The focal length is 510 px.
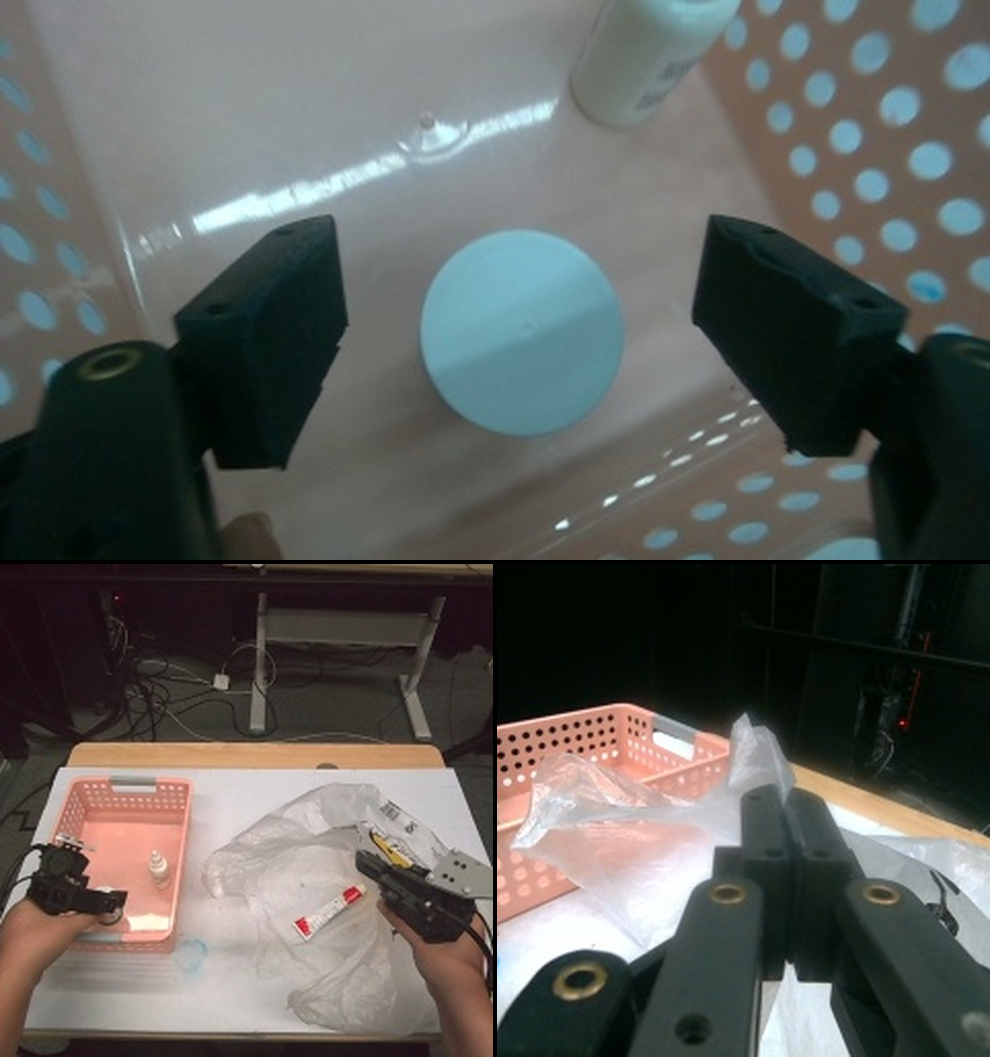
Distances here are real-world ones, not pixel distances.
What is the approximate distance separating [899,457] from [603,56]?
12.0 centimetres

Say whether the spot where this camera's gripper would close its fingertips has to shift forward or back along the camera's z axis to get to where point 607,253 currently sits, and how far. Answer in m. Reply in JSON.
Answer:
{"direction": "forward", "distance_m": 0.055}

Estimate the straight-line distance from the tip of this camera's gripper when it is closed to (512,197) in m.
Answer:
0.058

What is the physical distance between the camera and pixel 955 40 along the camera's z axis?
109 millimetres

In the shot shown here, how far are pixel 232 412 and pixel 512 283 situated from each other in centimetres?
5.4

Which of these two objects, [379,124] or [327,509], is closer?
[327,509]

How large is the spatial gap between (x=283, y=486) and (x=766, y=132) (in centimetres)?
17.9

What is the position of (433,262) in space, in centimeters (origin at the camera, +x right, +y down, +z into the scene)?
(-1.9, -0.6, 15.5)

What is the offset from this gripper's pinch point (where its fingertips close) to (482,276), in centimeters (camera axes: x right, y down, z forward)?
(-0.7, 0.4, -0.7)

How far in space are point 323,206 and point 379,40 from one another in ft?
0.193

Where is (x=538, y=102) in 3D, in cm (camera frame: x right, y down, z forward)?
(1.4, -6.0, 16.8)

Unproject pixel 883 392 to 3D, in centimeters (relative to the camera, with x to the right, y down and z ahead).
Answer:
(5.5, 1.6, 7.1)

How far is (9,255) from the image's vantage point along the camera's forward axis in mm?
103

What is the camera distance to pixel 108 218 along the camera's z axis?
0.472ft

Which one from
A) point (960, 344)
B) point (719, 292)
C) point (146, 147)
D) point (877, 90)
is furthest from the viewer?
point (146, 147)

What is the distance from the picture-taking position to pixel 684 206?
0.168m

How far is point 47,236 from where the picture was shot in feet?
0.384

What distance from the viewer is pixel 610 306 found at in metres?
0.102

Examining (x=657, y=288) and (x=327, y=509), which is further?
(x=657, y=288)

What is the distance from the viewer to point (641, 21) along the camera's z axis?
0.126m

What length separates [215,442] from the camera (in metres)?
0.072

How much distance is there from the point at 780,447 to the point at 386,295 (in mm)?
126

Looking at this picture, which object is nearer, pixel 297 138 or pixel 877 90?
pixel 877 90

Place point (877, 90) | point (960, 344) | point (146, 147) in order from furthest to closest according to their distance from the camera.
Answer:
point (146, 147), point (877, 90), point (960, 344)

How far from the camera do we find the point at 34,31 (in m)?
0.149

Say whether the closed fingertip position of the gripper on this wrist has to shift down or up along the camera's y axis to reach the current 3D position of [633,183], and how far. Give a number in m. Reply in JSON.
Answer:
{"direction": "up", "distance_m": 0.028}

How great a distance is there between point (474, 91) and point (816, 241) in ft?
0.391
